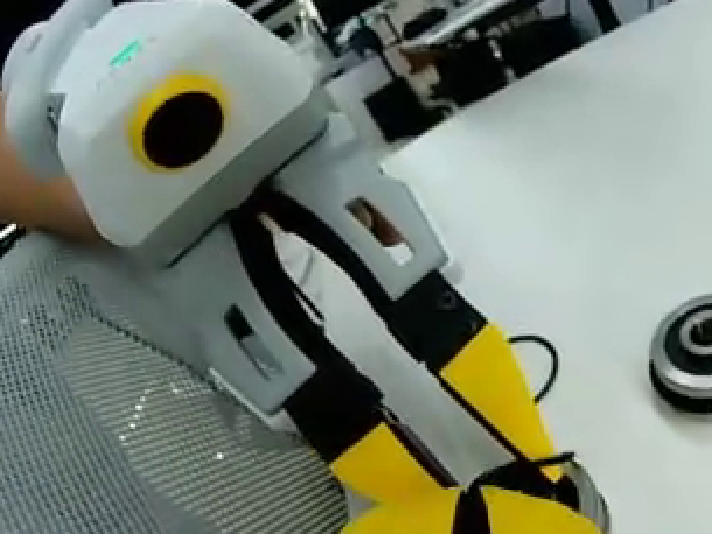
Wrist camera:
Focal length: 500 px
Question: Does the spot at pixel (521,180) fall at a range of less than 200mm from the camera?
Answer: No.

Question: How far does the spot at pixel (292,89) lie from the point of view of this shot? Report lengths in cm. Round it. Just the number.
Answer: 13

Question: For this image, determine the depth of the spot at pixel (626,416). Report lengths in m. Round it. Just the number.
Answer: 0.14

